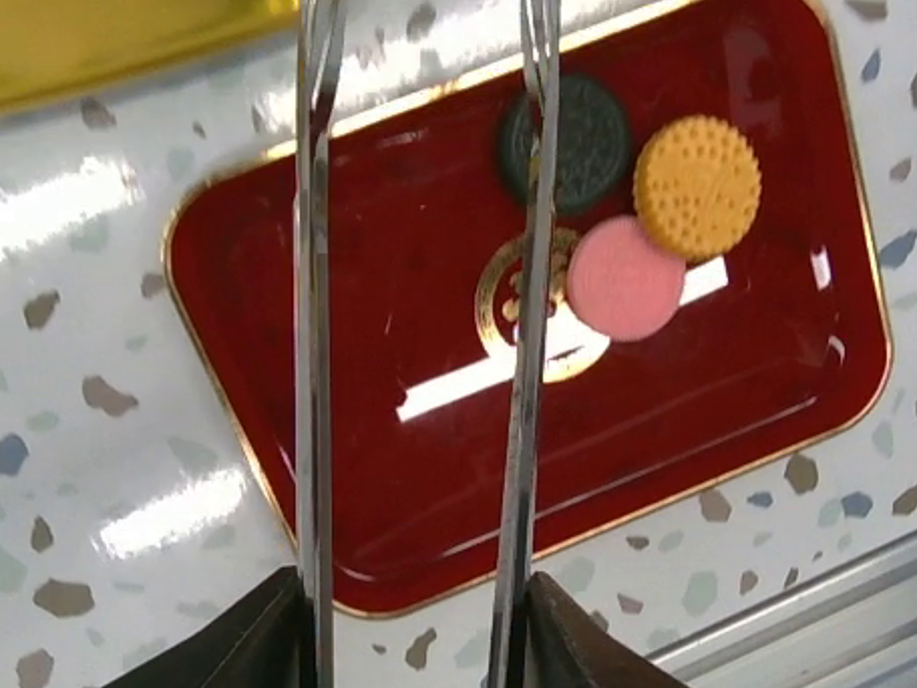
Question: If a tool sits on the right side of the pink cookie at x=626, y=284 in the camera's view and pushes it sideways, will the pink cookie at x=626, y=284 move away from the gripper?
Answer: No

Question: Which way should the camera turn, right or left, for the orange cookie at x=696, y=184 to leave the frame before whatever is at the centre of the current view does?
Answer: Left

